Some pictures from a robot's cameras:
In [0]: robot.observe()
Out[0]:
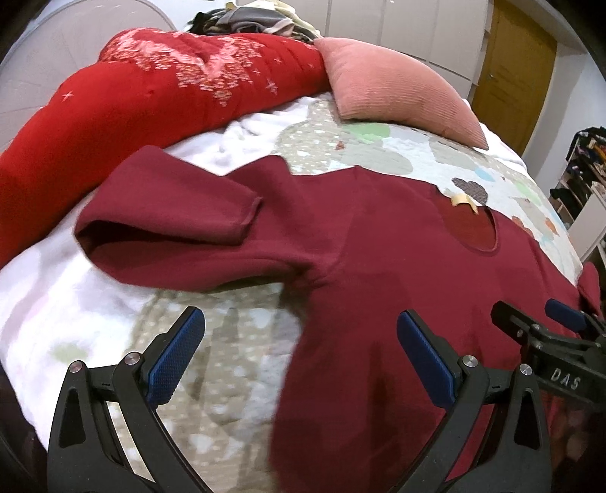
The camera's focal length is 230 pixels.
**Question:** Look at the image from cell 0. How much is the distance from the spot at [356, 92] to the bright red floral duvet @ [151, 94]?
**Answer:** 33.9 cm

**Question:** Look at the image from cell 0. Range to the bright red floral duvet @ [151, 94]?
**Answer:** 20.5 cm

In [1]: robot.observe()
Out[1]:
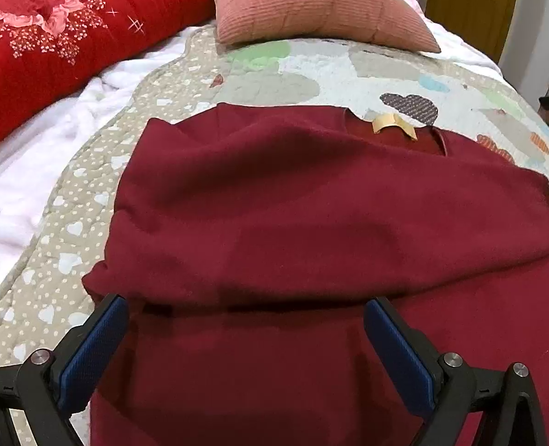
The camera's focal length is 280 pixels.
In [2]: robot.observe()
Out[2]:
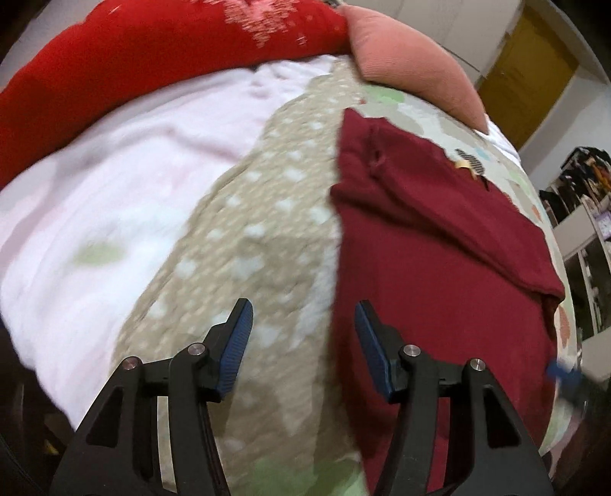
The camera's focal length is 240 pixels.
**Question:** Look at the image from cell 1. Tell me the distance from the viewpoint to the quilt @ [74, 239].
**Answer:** 15.8 cm

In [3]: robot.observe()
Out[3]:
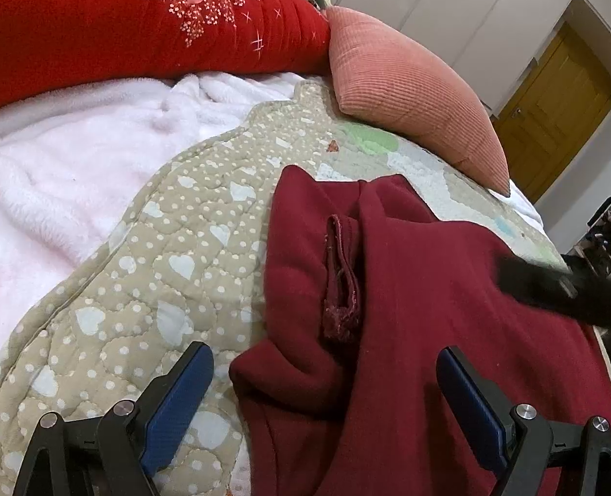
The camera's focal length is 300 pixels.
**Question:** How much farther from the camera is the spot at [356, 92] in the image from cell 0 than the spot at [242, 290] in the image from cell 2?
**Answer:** 21.7 cm

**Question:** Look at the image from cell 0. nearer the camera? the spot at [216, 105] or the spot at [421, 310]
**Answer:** The spot at [421, 310]

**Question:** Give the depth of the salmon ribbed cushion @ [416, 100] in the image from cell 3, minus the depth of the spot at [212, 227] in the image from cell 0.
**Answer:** 22.8 cm

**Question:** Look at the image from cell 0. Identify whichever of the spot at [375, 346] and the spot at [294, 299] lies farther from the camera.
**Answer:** The spot at [294, 299]

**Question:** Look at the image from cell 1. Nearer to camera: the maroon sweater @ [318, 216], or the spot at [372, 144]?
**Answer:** The maroon sweater @ [318, 216]

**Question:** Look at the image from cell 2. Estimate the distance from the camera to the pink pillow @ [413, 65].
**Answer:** 33.5 cm

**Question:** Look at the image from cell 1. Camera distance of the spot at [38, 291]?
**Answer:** 13.1 cm

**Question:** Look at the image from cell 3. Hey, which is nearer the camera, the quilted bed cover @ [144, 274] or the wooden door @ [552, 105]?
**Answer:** The quilted bed cover

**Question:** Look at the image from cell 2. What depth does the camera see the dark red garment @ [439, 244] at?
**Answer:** 18.5 cm

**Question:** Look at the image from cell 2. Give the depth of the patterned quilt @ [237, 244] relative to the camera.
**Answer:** 14.7 cm

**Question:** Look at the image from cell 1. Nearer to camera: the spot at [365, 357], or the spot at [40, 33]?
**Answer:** The spot at [365, 357]

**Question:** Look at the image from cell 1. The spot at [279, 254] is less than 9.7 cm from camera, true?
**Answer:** No

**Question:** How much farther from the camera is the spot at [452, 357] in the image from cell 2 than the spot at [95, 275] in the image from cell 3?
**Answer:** 2.9 cm

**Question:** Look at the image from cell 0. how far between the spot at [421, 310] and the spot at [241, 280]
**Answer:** 13.7 cm

